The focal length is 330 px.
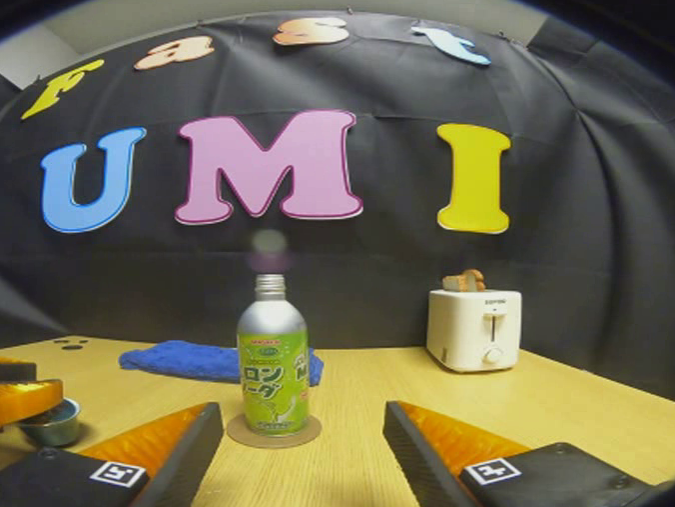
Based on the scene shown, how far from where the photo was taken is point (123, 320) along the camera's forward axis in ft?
1.908

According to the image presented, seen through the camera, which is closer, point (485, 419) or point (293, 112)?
point (485, 419)

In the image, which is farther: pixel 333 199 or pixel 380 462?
pixel 333 199

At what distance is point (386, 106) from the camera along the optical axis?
600 millimetres

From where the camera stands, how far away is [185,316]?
0.594 meters

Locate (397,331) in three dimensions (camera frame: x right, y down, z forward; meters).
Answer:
(0.127, 0.178, 0.628)

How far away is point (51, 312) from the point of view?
51.6 cm

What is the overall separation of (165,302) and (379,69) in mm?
750

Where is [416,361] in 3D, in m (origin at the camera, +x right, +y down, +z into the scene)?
(0.149, 0.217, 0.535)

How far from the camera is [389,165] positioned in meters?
0.598

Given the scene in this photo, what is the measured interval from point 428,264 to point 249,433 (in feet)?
1.573

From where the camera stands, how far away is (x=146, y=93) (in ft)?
1.839

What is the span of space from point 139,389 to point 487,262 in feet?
2.239

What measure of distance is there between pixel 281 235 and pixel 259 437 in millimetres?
419

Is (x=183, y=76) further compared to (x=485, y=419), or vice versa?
(x=183, y=76)

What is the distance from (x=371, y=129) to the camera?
1.954 feet

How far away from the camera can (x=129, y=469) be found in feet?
0.179
